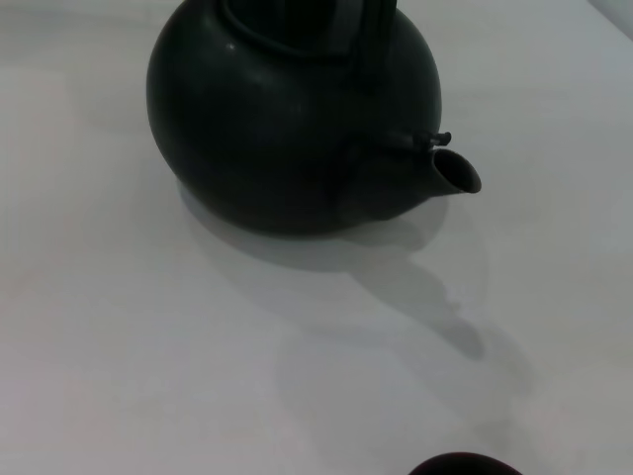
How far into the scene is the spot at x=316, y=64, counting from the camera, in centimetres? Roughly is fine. about 22 centimetres
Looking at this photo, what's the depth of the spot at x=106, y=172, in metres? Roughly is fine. about 0.29 metres
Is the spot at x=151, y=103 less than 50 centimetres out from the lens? yes
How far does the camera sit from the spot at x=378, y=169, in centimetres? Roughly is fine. about 21 centimetres
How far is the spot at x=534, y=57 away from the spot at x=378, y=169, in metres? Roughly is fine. about 0.28 metres
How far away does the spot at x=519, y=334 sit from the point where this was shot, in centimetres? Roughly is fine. about 26 centimetres
